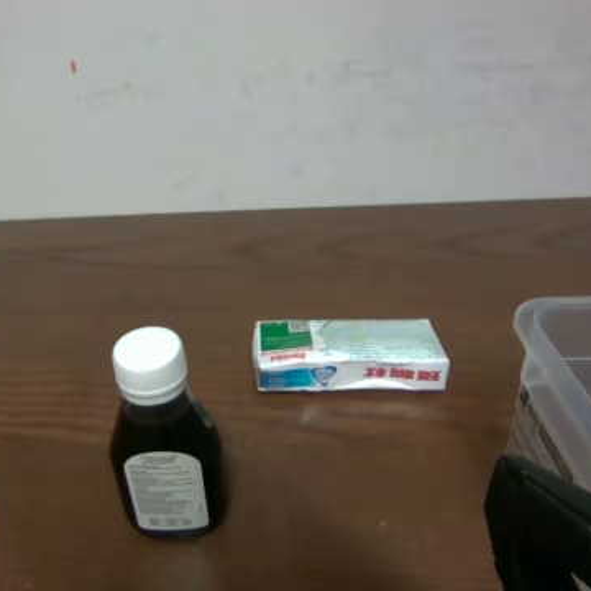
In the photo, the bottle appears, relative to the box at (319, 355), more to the left.
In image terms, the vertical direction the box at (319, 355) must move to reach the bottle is down.
